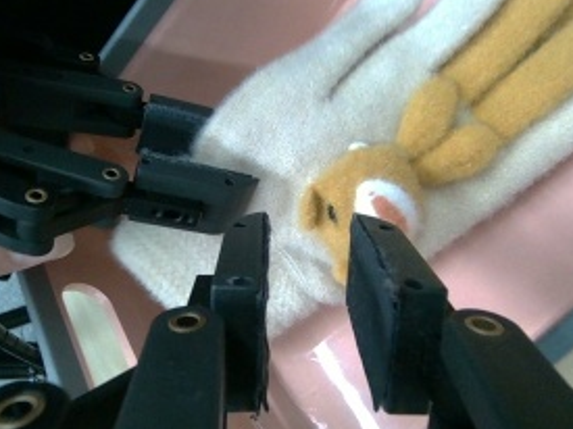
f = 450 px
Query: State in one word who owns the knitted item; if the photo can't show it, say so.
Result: Unknown
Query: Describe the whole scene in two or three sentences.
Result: A cream knitted glove decorated with a tan animal face lies on a pink, tray-like surface. Black robotic gripper fingers reach in from the left and from the bottom of the view.
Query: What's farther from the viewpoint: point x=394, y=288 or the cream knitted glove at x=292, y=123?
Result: cream knitted glove at x=292, y=123
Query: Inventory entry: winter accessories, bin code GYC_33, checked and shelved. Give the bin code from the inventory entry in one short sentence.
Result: The bin code is GYC_33.
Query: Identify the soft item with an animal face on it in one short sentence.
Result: It is a knitted glove.
